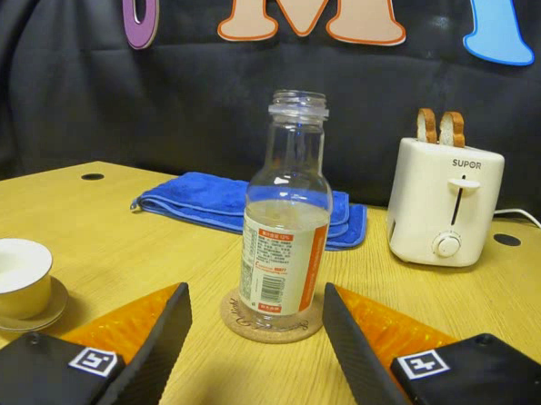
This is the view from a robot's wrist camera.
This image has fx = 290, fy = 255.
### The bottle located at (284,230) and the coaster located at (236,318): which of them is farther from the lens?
the coaster

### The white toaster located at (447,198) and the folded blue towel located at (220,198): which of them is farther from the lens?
the folded blue towel

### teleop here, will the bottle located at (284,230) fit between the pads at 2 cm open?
no

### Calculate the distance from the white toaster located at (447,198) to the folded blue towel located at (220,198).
0.344 m

